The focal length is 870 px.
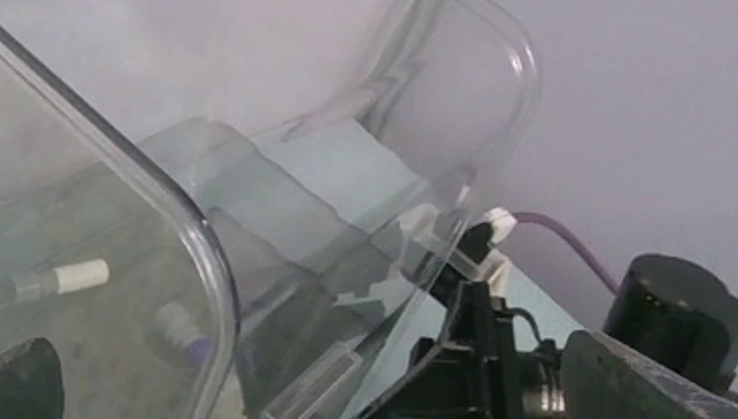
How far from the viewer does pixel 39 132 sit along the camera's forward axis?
0.275 m

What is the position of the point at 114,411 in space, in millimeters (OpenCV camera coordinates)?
(-94, 74, 310)

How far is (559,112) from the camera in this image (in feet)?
2.745

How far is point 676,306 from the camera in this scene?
451mm

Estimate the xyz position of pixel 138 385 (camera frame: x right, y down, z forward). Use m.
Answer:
(-0.081, 0.062, 0.297)

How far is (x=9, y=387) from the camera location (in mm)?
121

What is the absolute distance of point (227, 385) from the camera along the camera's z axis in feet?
0.943

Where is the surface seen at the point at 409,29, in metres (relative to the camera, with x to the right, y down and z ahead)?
(0.020, -0.093, 0.457)

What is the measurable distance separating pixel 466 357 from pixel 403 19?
181 millimetres

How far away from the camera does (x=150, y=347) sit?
0.286 metres

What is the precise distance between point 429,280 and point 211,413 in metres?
0.258

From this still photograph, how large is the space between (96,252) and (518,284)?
0.603m

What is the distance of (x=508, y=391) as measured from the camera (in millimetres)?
457

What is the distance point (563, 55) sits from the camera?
32.30 inches

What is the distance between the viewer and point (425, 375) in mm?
462

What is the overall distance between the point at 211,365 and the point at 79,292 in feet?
0.197
